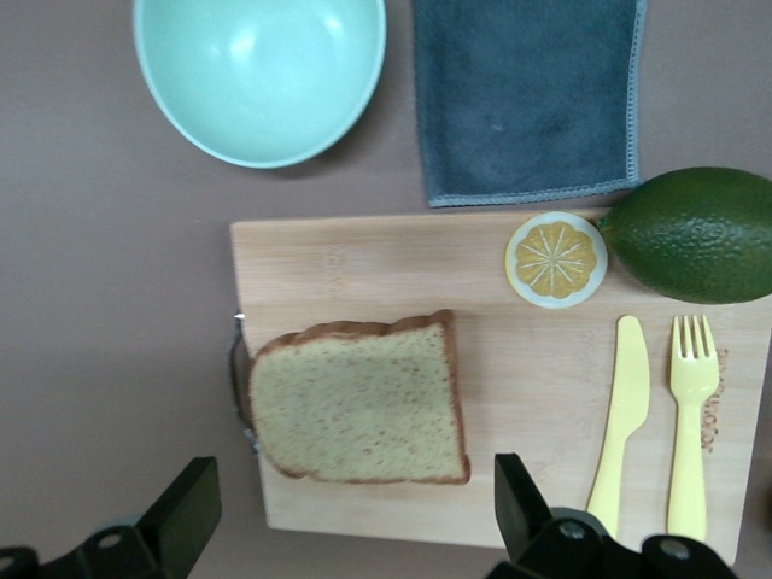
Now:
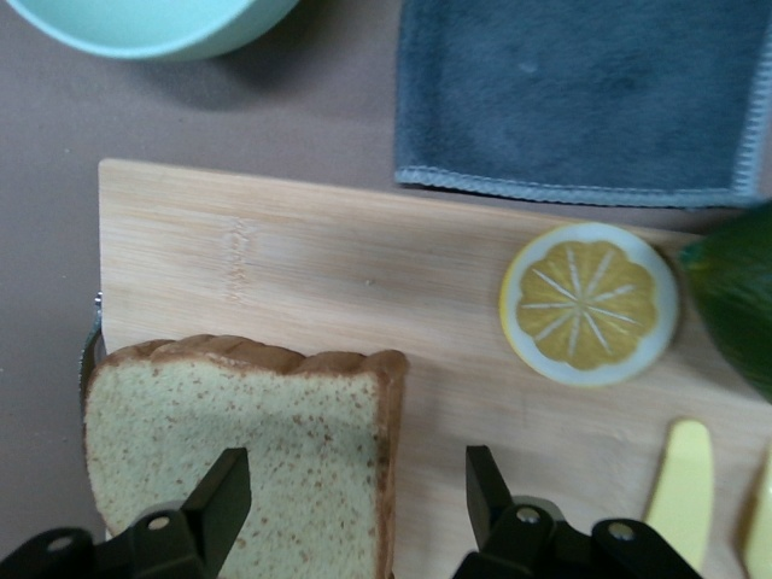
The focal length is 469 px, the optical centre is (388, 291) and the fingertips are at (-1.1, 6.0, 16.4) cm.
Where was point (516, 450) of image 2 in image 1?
[530, 356]
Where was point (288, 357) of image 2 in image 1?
[380, 326]
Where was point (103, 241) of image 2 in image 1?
[239, 276]
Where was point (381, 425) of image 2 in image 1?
[449, 354]
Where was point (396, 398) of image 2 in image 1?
[453, 337]
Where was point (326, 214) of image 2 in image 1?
[389, 233]
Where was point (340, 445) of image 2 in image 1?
[424, 372]
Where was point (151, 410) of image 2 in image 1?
[297, 377]
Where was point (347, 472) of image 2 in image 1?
[431, 388]
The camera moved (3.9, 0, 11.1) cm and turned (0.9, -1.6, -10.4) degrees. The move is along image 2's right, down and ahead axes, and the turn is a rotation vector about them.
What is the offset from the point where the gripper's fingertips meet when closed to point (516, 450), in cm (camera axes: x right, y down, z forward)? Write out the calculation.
Match in image 1: (530, 356)
Lens distortion: small
Corrected for the turn = (530, 356) rotated by (-0.9, 1.6, 10.4) degrees = (530, 390)
Disparity in y = 390 - 450 = -60 px
Pixels from centre = 390 - 291 = 99 px
Depth = (focal length × move down - pixels from centre × move ahead) / disparity = (469 × 0 - 99 × 11.1) / (-60) = (0 - 1098.9) / (-60) = -1098.9 / (-60) = 18.3 cm
Right of the camera = (x - centre x) × depth / focal length = (516 - 388) × 18.3 / 469 = 5.0 cm
Down from the camera = (y - centre y) × depth / focal length = (450 - 291) × 18.3 / 469 = 6.2 cm
Offset = (right, down, depth) - fingertips = (5.0, 6.2, 18.3) - (-1.1, 6.0, 16.4) = (6.1, 0.2, 1.9) cm
Between the fingers? no
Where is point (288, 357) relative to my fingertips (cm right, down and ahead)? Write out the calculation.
Match in image 1: (380, 326)
Lens distortion: small
Corrected for the turn = (380, 326) rotated by (-0.9, 1.6, 10.4) degrees = (386, 333)
Disparity in x = 386 - 288 = 98 px
Pixels from centre = 386 - 388 = -2 px
Depth = (focal length × move right - pixels from centre × move ahead) / disparity = (469 × 3.9 - (-2) × 11.1) / 98 = (1829.1 - (-22.2)) / 98 = 1851.3 / 98 = 18.9 cm
Right of the camera = (x - centre x) × depth / focal length = (288 - 388) × 18.9 / 469 = -4.0 cm
Down from the camera = (y - centre y) × depth / focal length = (357 - 291) × 18.9 / 469 = 2.7 cm
Offset = (right, down, depth) - fingertips = (-4.0, 2.7, 18.9) - (-1.1, 6.0, 16.4) = (-2.9, -3.3, 2.5) cm
Between the fingers? no
